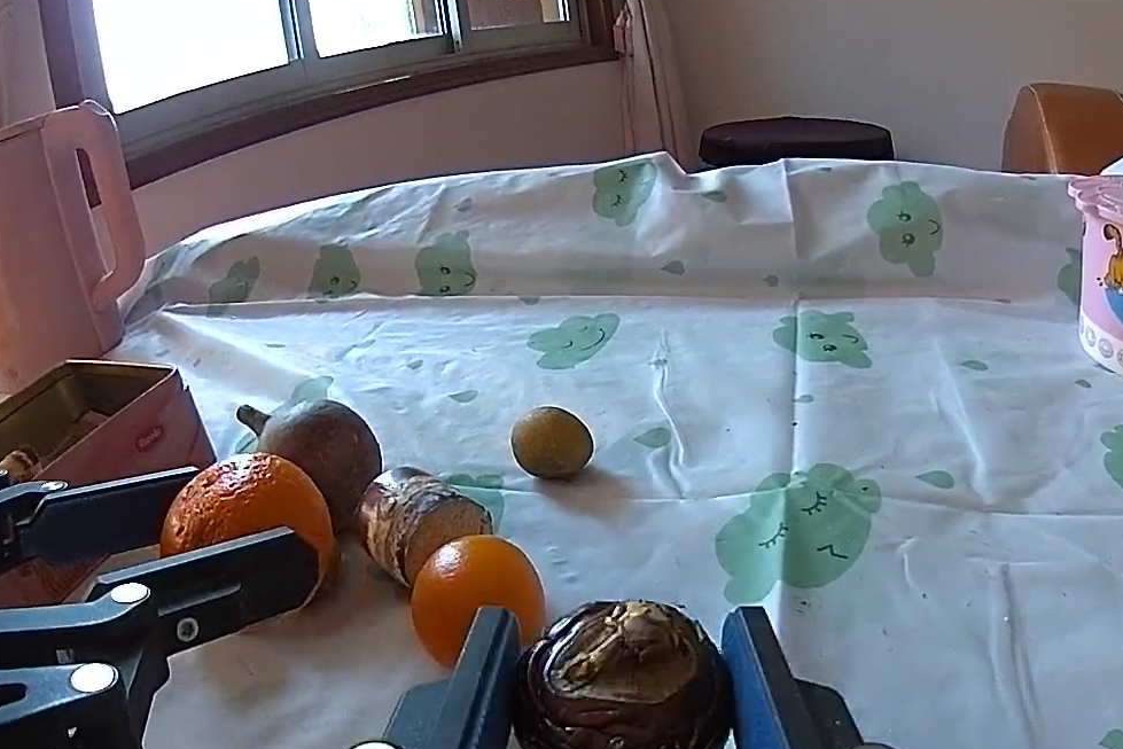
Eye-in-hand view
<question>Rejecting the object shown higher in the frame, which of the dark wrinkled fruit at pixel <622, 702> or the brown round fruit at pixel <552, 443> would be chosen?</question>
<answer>the dark wrinkled fruit</answer>
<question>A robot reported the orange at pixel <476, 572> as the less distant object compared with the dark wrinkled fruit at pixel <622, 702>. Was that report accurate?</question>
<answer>no</answer>
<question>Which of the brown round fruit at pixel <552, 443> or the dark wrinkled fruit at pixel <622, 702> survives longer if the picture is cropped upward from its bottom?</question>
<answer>the brown round fruit</answer>
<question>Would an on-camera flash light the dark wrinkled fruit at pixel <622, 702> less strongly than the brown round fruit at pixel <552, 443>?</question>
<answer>no</answer>
